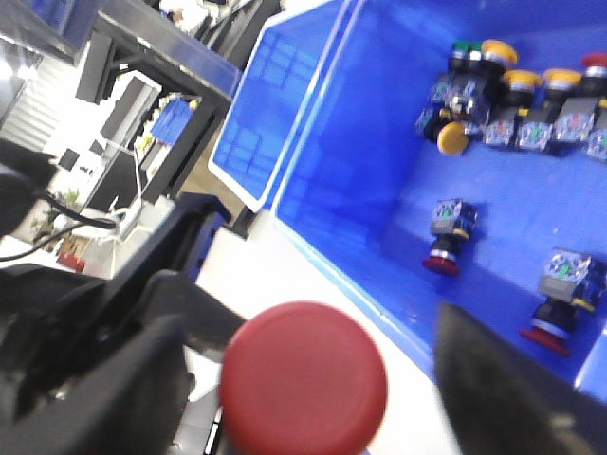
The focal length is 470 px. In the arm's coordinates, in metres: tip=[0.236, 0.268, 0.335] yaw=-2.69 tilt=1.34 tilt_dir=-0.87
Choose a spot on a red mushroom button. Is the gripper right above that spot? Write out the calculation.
Red mushroom button: at (303, 378)
Spot straight below the gripper: (312, 344)
Offset right in the image ≈ 0.005 m
Offset up in the image ≈ -0.015 m
Image right, in the arm's axes = (cos(yaw), sin(yaw)) = (cos(-2.69), sin(-2.69)) = (-0.900, -0.436)
Image up, in the arm's axes = (-sin(yaw), cos(yaw)) = (0.436, -0.900)
Move = offset right × image right + offset up × image up = 0.005 × (-0.900, -0.436) + (-0.015) × (0.436, -0.900) = (-0.011, 0.011) m
Target = tip + move = (0.236, 0.268) + (-0.011, 0.011) = (0.225, 0.279) m
Distance to move = √((-0.011)² + 0.011²) = 0.016 m
Lined up (within 0.02 m)? 0.016 < 0.02, so yes
